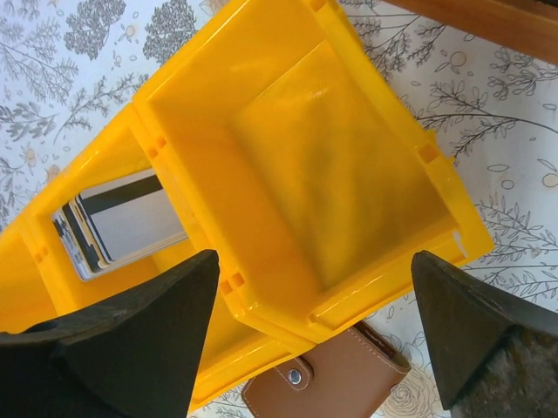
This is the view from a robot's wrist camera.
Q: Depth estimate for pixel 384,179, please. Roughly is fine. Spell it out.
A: Twenty-four centimetres
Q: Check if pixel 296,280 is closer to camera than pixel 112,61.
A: Yes
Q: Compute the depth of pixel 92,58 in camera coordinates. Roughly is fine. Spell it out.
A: Thirty-five centimetres
